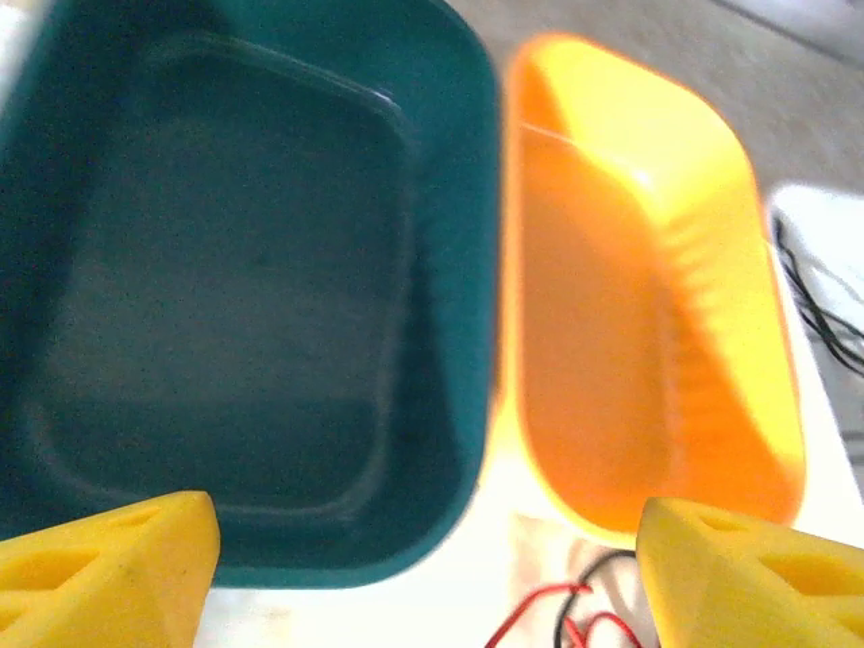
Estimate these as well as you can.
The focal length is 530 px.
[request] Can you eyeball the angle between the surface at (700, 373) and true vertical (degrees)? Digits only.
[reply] 9
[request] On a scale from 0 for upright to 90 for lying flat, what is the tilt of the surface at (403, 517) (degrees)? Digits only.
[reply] 4
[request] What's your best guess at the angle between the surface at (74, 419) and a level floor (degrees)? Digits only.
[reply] 1
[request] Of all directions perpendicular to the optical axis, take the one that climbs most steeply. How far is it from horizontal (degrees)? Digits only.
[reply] 31
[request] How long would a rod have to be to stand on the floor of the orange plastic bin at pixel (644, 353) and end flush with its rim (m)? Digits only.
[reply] 0.063
